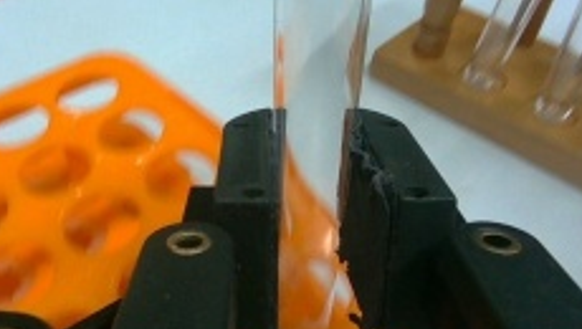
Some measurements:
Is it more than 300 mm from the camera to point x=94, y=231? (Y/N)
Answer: N
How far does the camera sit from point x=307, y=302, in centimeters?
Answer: I'd say 9.7 cm.
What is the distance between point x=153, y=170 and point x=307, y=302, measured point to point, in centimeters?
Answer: It's about 6.1 cm.
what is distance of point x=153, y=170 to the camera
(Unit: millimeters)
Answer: Approximately 139 mm.
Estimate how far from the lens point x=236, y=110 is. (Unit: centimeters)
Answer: Depth: 23.1 cm.
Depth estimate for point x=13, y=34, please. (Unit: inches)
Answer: Roughly 10.1 in from the viewpoint.
